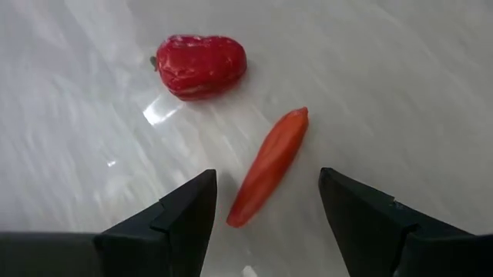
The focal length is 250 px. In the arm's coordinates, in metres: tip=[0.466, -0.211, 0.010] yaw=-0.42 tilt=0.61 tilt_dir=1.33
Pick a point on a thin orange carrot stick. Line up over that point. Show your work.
Thin orange carrot stick: at (269, 166)
Where the gripper would land: (271, 184)
Gap right in the picture ≈ -0.001 m
Gap up in the picture ≈ 0.006 m
Picture right, in the arm's axes = (cos(yaw), sin(yaw)) = (cos(-0.42), sin(-0.42)) = (0.913, -0.408)
Picture up, in the arm's axes = (-sin(yaw), cos(yaw)) = (0.408, 0.913)
Move = gap right × picture right + gap up × picture up = -0.001 × (0.913, -0.408) + 0.006 × (0.408, 0.913) = (0.002, 0.006) m
Goal = tip + move = (0.466, -0.211) + (0.002, 0.006) = (0.468, -0.205) m
Distance to move = √(0.002² + 0.006²) = 0.006 m
Lined up already (within 0.02 m)? 0.006 < 0.02, so yes
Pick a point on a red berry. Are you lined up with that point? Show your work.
Red berry: at (199, 65)
Where the gripper would land: (271, 184)
Gap right in the picture ≈ -0.027 m
Gap up in the picture ≈ 0.048 m
Picture right, in the arm's axes = (cos(yaw), sin(yaw)) = (cos(-0.42), sin(-0.42)) = (0.913, -0.408)
Picture up, in the arm's axes = (-sin(yaw), cos(yaw)) = (0.408, 0.913)
Move = gap right × picture right + gap up × picture up = -0.027 × (0.913, -0.408) + 0.048 × (0.408, 0.913) = (-0.005, 0.055) m
Goal = tip + move = (0.466, -0.211) + (-0.005, 0.055) = (0.461, -0.156) m
Distance to move = √((-0.005)² + 0.055²) = 0.055 m
Lined up (within 0.02 m)? 0.055 ≥ 0.02, so no
